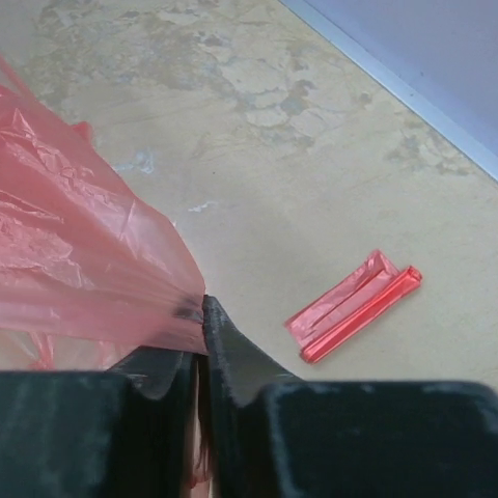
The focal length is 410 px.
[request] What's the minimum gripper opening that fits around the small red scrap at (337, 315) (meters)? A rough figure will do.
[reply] 0.04 m.
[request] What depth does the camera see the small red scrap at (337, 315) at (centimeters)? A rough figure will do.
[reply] 36 cm.
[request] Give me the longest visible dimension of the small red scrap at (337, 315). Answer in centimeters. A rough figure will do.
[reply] 11 cm.
